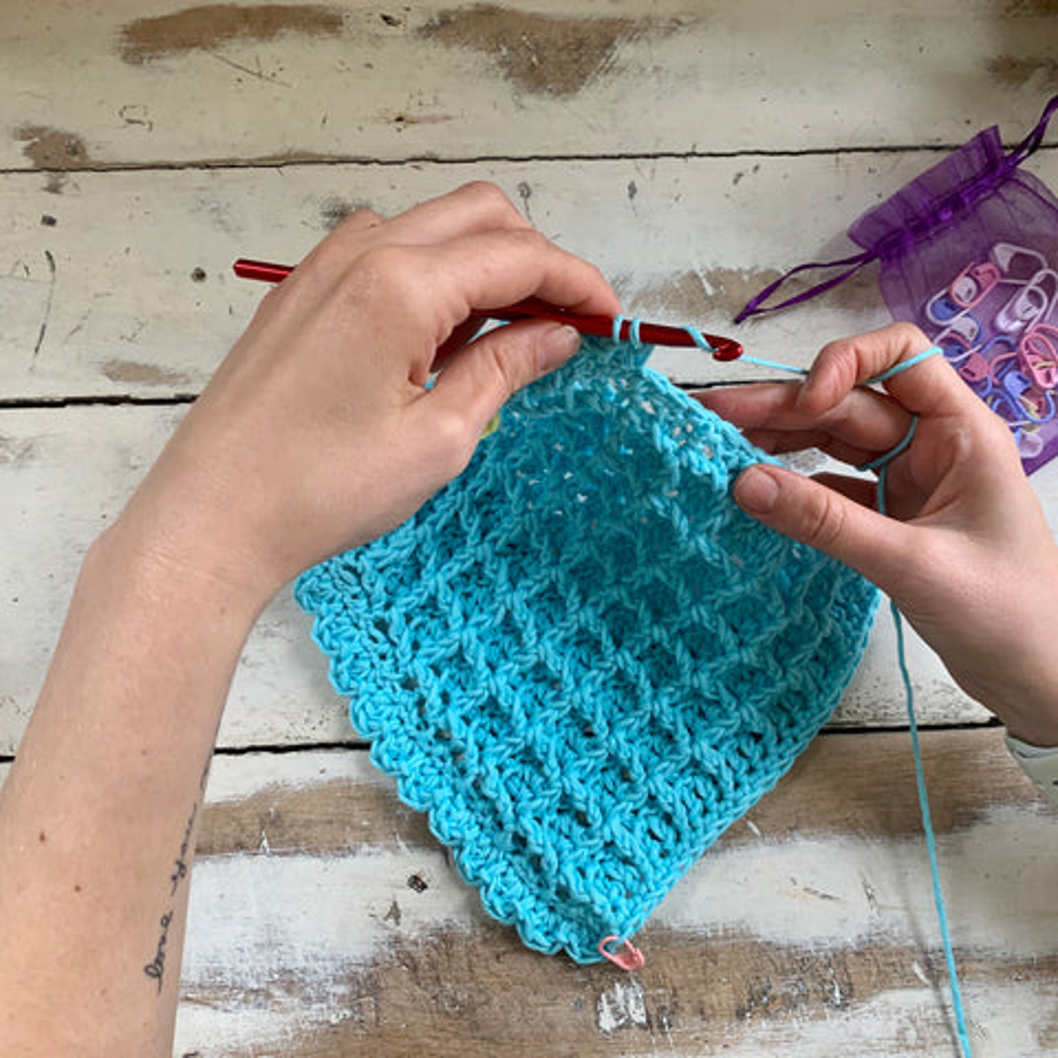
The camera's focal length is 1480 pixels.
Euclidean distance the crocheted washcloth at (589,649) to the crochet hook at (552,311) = 119 mm
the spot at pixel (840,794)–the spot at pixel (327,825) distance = 170 mm
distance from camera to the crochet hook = 420 mm
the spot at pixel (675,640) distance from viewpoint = 474 mm
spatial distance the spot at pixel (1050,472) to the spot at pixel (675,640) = 149 mm
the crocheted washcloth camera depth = 482 mm
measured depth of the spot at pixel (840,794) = 492 mm
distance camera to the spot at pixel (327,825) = 486 mm
